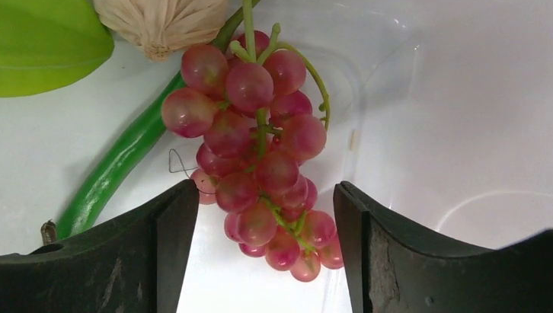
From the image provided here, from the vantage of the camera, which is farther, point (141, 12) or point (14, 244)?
point (14, 244)

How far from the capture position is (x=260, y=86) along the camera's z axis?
113 millimetres

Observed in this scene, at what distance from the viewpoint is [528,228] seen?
137 millimetres

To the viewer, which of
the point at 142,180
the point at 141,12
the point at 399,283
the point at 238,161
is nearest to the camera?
the point at 399,283

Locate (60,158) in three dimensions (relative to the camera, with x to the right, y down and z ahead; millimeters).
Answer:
(-98, 1, 149)

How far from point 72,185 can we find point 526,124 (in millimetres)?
201

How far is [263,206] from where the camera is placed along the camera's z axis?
13.8cm

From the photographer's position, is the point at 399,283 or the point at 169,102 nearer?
the point at 399,283

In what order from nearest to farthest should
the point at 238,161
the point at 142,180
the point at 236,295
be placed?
the point at 238,161 → the point at 142,180 → the point at 236,295

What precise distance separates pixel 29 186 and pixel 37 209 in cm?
1.2

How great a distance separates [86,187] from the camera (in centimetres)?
14.8

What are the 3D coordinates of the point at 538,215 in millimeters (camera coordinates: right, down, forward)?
(106, 24, 133)

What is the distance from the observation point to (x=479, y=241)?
0.159 metres

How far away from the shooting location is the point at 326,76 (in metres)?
0.172

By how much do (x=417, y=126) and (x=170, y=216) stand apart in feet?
0.463

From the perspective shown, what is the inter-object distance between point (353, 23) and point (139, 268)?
147 mm

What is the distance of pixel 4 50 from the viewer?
95 millimetres

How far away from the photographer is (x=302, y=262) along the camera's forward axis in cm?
16.7

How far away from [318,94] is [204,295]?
131 millimetres

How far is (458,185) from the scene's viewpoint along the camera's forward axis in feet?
0.546

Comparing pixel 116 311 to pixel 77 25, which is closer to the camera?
pixel 116 311

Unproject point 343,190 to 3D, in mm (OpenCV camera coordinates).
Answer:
(26, 13, 128)
